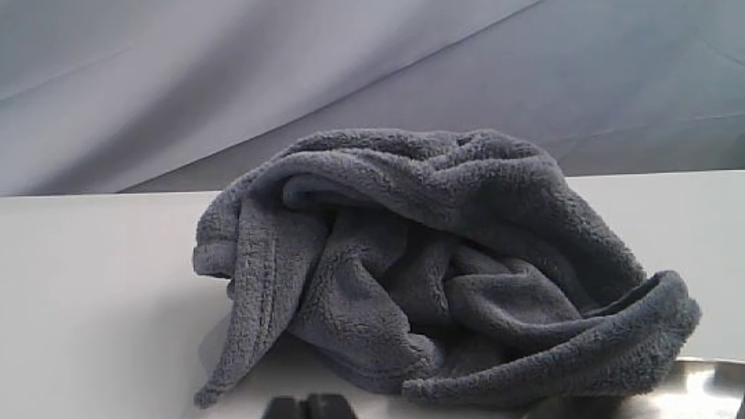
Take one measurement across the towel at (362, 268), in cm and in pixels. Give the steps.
Physical span ≈ 28.9 cm
Edge pixels: (194, 268), (640, 268)
Apparent span = 640 - 194 = 446 px
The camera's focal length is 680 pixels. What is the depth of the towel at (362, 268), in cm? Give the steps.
Depth = focal length · physical span / apparent span = 680 · 28.9 / 446 = 44.1 cm
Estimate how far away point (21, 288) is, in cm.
55.1
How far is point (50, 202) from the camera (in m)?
0.699
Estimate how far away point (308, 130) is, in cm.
110.9
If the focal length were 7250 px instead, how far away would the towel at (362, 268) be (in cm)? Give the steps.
Depth = focal length · physical span / apparent span = 7250 · 28.9 / 446 = 469.8 cm
